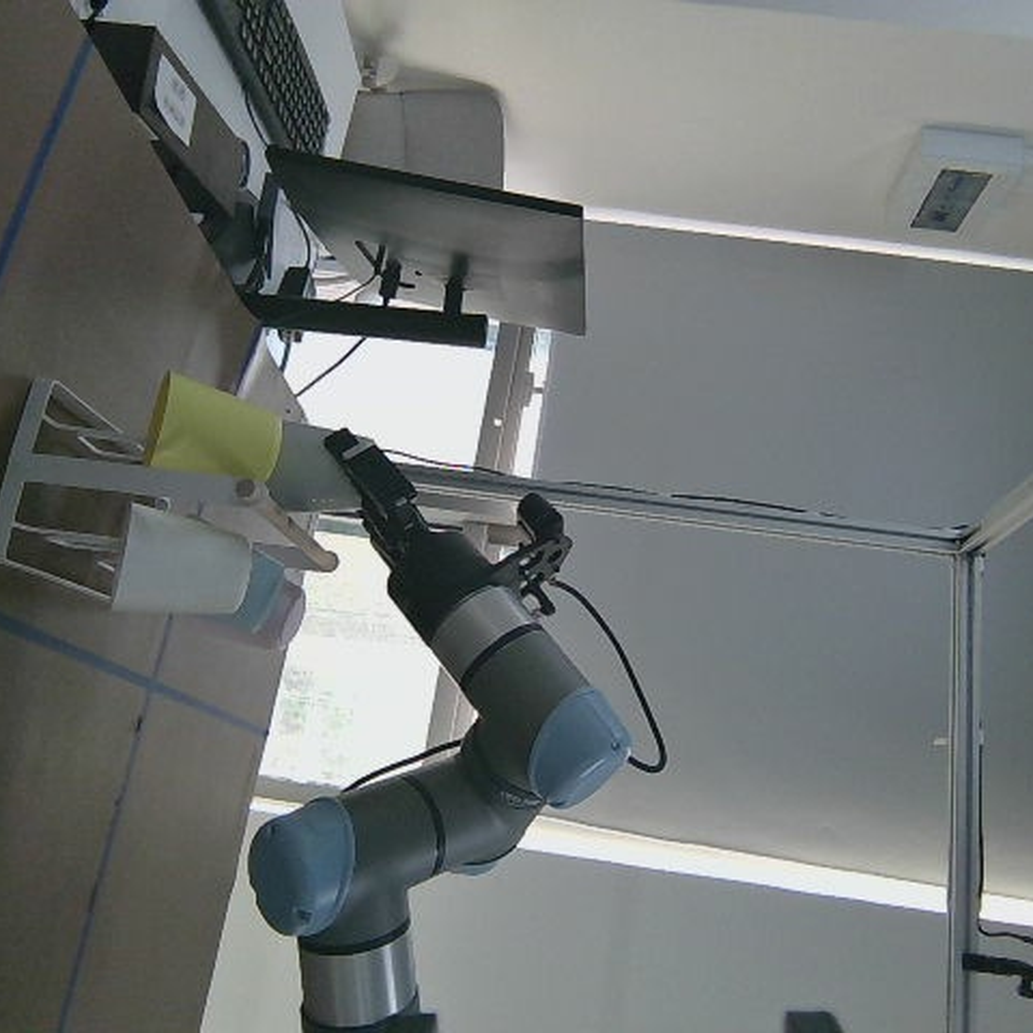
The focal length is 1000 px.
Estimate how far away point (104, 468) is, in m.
0.676
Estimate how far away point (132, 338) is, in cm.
82.8
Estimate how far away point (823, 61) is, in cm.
222.0
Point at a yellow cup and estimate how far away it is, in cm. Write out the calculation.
Pixel: (205, 431)
Endpoints: (154, 417), (280, 443)
Size in the image = sqrt((280 - 154)**2 + (443 - 417)**2) = 129 px
Physical size ~ 8.7 cm
Depth = focal length * physical size / size in the image = 1000 * 8.7 / 129 = 67.4 cm
